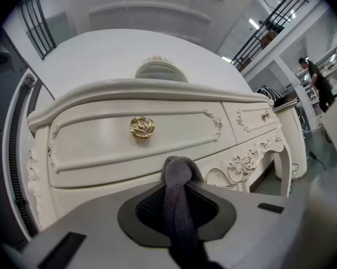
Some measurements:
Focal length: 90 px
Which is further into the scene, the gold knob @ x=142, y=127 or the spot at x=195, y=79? The spot at x=195, y=79.
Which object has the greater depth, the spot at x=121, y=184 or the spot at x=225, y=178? The spot at x=225, y=178.
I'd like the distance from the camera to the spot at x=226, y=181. About 13.5 centimeters.
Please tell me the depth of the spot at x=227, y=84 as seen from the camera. About 93.3 centimeters.
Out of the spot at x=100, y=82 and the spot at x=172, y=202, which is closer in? The spot at x=172, y=202.
